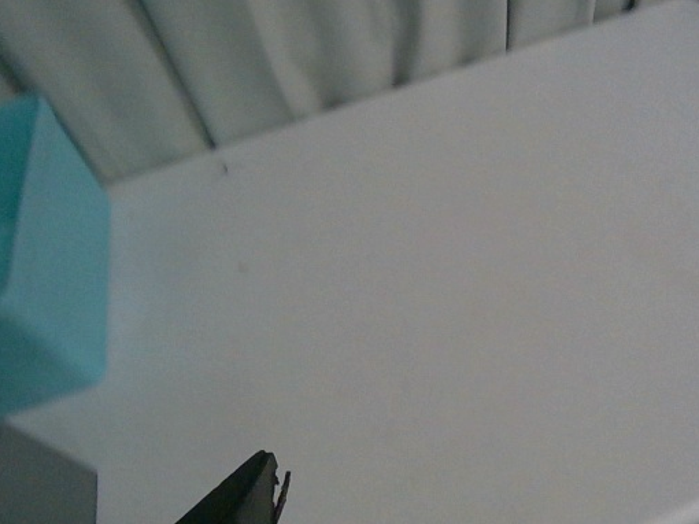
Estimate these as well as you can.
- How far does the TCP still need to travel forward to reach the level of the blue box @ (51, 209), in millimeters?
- 285 mm
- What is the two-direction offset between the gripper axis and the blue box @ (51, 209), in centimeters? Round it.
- left: 27 cm; down: 4 cm
